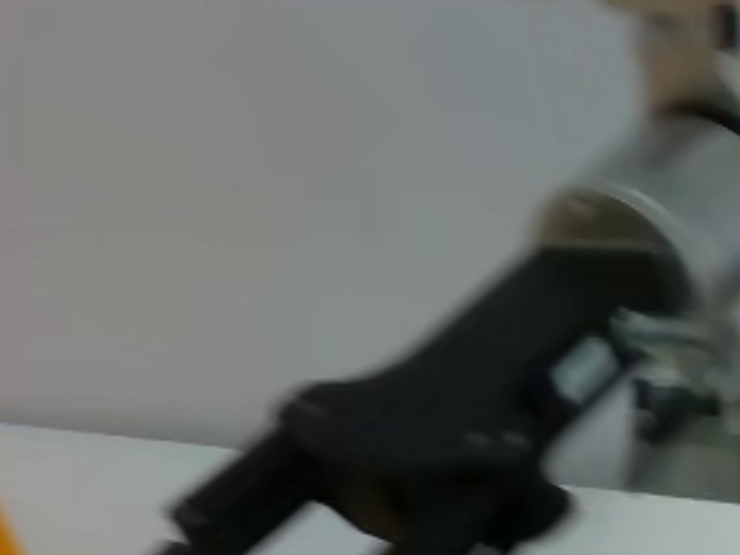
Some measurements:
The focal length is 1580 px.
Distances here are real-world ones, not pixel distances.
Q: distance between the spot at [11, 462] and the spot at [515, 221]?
267 mm or so.

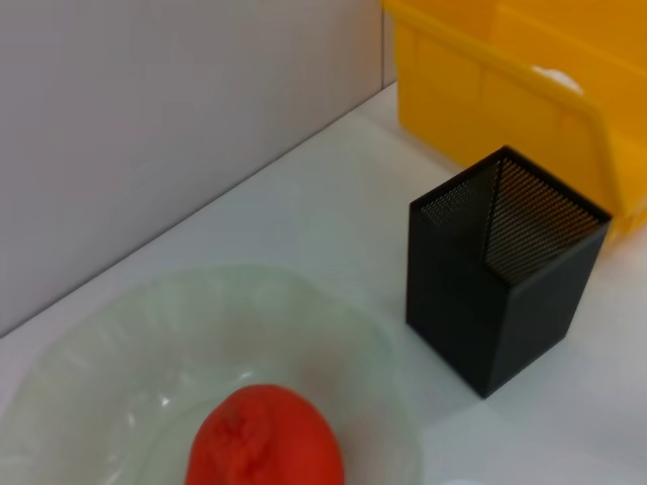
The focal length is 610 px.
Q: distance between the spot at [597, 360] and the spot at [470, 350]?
90 mm or so.

